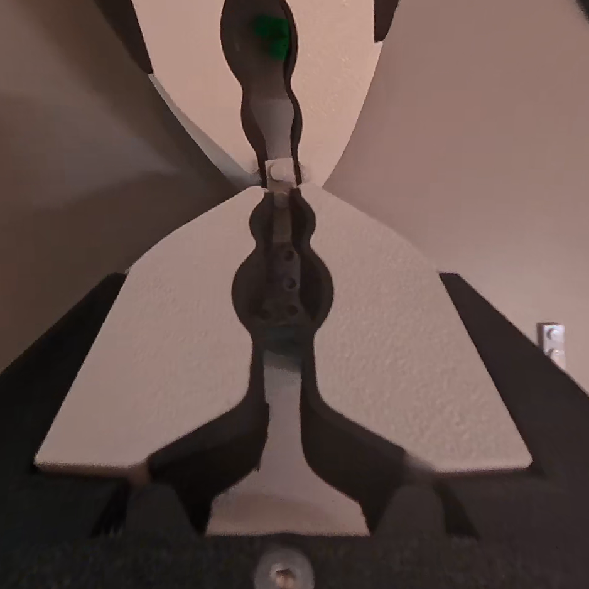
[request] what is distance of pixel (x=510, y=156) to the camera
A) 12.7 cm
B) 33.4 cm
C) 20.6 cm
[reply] C
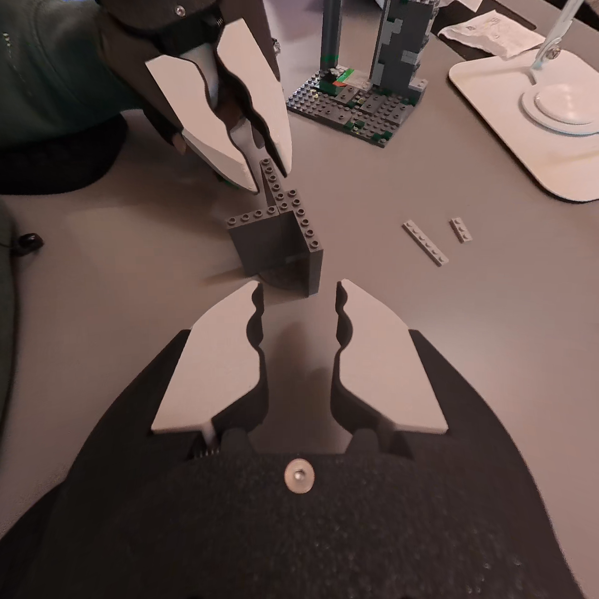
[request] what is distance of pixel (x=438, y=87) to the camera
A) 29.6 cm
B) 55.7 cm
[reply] A
